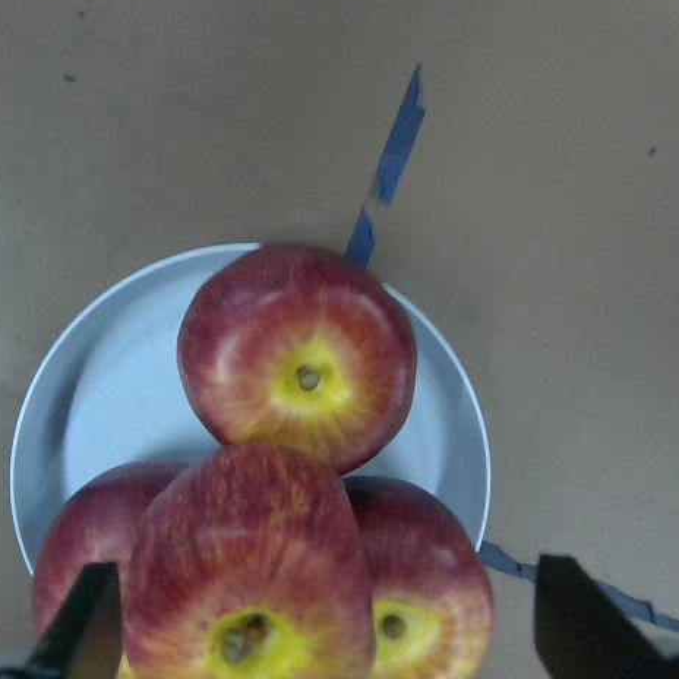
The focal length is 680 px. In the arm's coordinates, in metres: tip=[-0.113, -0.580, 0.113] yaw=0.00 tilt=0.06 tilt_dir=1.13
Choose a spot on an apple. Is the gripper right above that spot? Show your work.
Apple: pixel (249, 562)
Where the gripper would land: (324, 574)
Error right in the image ≈ -0.017 m
Error up in the image ≈ 0.007 m
Image right, in the arm's axes = (cos(yaw), sin(yaw)) = (cos(0.00), sin(0.00)) = (1.000, 0.000)
Image up, in the arm's axes = (-sin(yaw), cos(yaw)) = (0.000, 1.000)
Move = error right × image right + error up × image up = -0.017 × (1.000, 0.000) + 0.007 × (0.000, 1.000) = (-0.017, 0.007) m
Goal = tip + move = (-0.113, -0.580) + (-0.017, 0.007) = (-0.130, -0.573) m
Length of the move = √((-0.017)² + 0.007²) = 0.018 m
Lined up (within 0.02 m)? 0.018 < 0.02, so yes
